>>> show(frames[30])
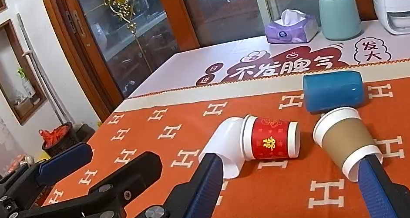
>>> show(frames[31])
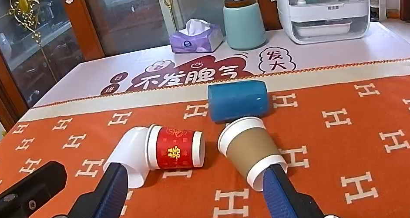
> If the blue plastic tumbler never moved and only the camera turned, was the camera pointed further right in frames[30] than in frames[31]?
No
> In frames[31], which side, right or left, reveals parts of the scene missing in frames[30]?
Right
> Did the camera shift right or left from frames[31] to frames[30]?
Left
